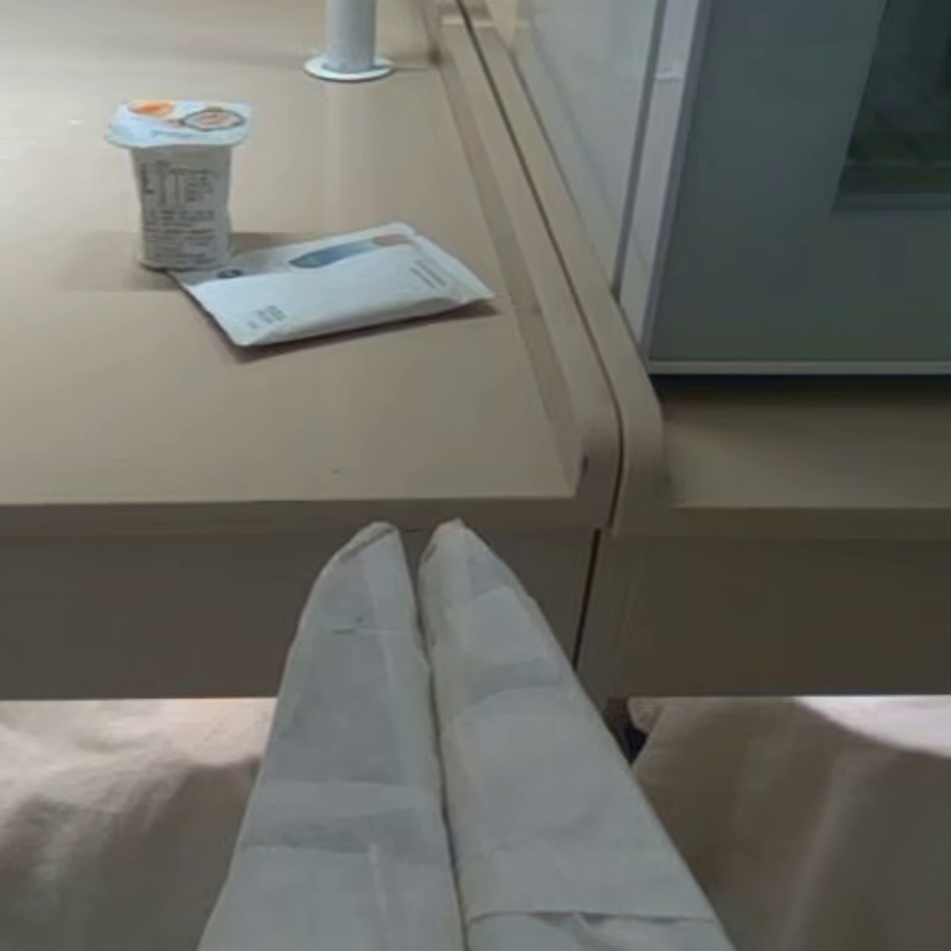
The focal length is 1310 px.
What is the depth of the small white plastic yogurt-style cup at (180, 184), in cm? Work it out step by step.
Physical size ≈ 7.6 cm
Edges: (180, 101), (180, 269)
Size in pixels = 269 - 101 = 168 px
Distance from the camera = focal length * physical size / size in pixels = 1310 * 7.6 / 168 = 59.3 cm
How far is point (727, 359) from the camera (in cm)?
50.8
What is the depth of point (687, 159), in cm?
46.0
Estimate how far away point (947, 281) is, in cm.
48.9
